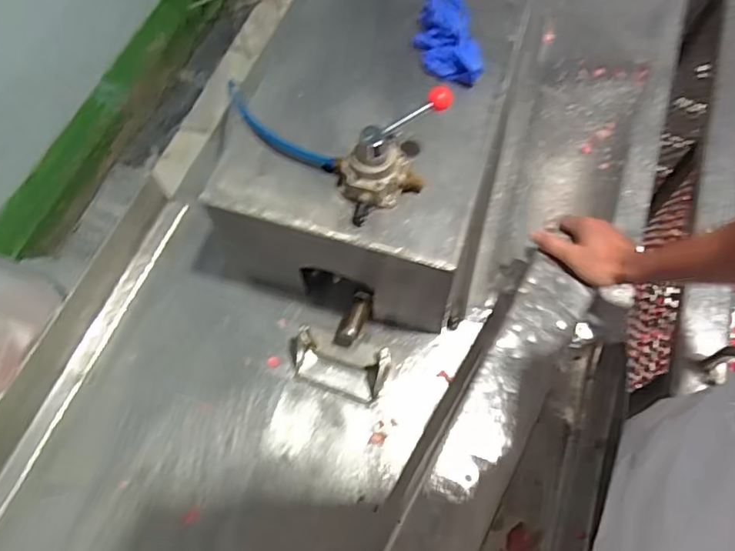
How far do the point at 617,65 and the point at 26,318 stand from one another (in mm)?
1070

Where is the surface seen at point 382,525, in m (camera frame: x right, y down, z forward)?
(0.019, 0.302, 0.648)

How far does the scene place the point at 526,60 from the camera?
931 mm

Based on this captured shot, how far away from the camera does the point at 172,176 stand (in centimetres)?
183.5

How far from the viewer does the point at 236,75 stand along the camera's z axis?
7.043ft

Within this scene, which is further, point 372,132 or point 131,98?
point 131,98

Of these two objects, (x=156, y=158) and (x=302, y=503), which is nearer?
(x=302, y=503)

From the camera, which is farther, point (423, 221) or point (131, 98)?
point (131, 98)

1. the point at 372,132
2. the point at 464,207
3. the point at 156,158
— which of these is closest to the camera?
the point at 372,132

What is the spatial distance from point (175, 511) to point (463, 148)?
0.56 m

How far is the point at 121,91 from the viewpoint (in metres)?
1.97

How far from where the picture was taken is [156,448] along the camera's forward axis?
2.288 ft

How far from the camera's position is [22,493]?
0.66 meters

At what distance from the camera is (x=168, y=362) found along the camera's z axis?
0.73 meters

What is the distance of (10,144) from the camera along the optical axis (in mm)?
1949

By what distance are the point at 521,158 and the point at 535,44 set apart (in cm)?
22.1

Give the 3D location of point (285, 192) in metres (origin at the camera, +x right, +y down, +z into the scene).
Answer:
(-0.093, -0.094, 0.611)

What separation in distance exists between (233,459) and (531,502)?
37.7 centimetres

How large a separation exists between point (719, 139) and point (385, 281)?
1.930ft

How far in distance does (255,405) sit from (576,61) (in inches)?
31.44

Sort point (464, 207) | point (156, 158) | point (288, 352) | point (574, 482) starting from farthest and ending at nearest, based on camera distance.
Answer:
point (156, 158) → point (288, 352) → point (574, 482) → point (464, 207)

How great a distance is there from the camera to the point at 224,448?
693mm

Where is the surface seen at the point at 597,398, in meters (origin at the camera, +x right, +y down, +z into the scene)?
(0.306, 0.163, 0.704)
